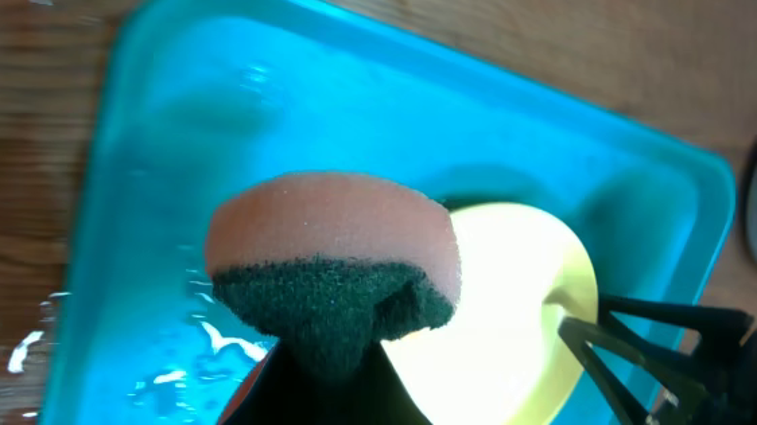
What's the biggest dimension of the dark sponge at pixel x=336, y=304? Tell me briefly. Roughly 0.035 m.
How about the dark sponge at pixel x=336, y=304, does it exceed 0.03 m across? (yes/no) No
